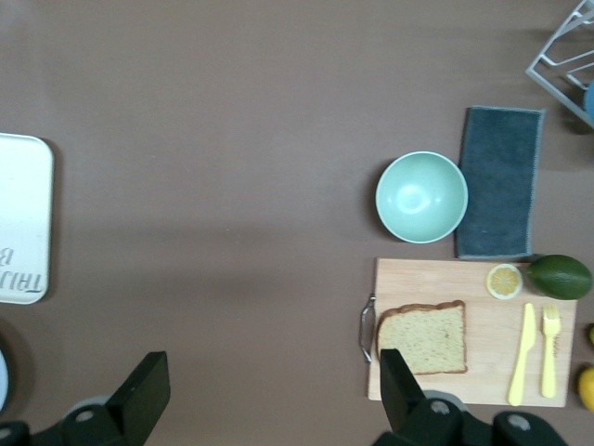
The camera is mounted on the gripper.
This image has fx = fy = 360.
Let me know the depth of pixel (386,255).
Maybe 579 millimeters.
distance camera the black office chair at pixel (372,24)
There isn't a black office chair in this view.
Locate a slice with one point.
(421,337)
